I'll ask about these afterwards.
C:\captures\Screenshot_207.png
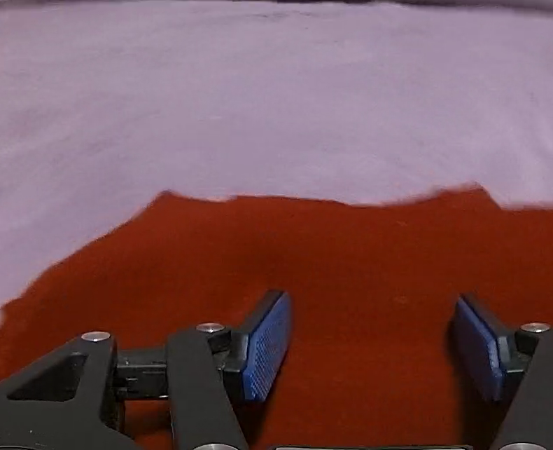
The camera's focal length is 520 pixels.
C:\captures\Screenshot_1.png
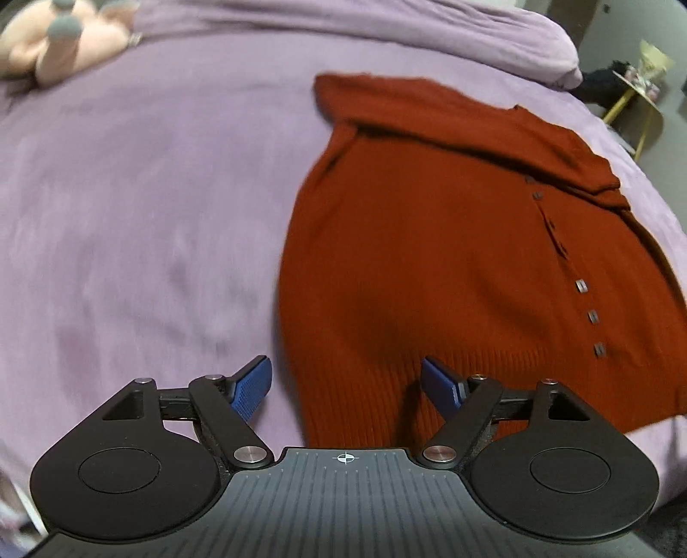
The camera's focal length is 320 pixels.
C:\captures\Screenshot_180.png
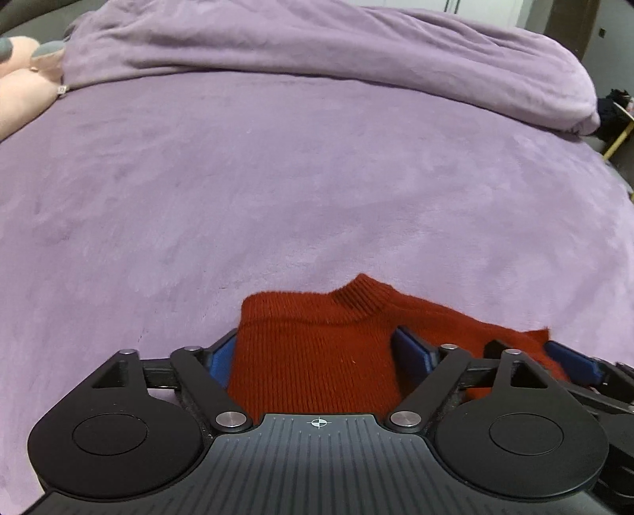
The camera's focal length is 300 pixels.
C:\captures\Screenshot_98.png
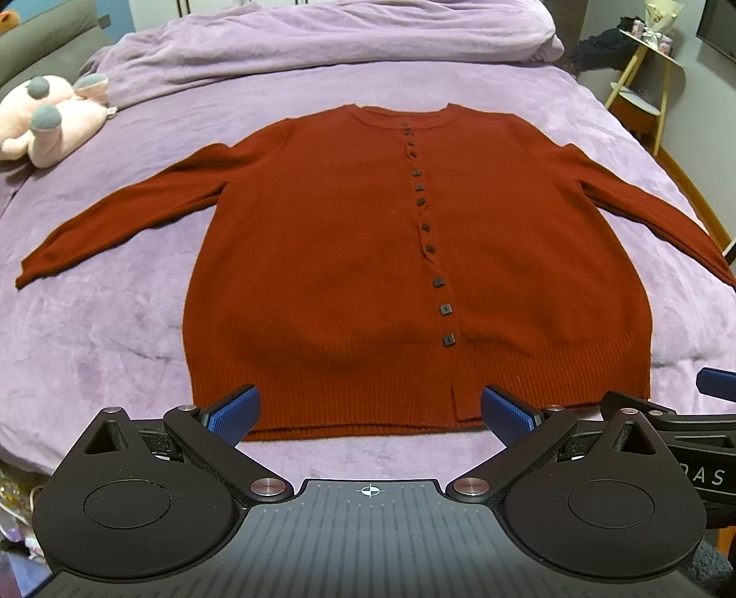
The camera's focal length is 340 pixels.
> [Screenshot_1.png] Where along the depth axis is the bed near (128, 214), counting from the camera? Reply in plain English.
The camera sees the bed near (128, 214) at a depth of 20.6 cm.
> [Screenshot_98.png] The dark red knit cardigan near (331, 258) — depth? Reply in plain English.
From where the picture was taken, the dark red knit cardigan near (331, 258) is about 33.3 cm away.
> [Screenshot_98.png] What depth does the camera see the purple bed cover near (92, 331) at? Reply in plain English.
Relative to the camera, the purple bed cover near (92, 331) sits at a depth of 29.1 cm.
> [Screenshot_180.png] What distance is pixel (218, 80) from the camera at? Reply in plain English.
The estimated depth of pixel (218, 80) from the camera is 40.0 cm.
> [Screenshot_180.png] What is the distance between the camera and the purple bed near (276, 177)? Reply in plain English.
The purple bed near (276, 177) appears at a camera distance of 24.8 cm.
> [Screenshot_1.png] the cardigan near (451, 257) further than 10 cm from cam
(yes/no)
Yes.
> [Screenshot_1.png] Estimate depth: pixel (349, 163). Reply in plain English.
As far as I can tell, pixel (349, 163) is 25.8 cm from the camera.
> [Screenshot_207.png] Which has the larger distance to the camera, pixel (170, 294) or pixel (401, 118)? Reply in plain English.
Comparing how far pixel (170, 294) and pixel (401, 118) are from the camera, the farther is pixel (401, 118).
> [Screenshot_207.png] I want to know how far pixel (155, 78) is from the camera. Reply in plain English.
Pixel (155, 78) sits 34.2 cm from the camera.
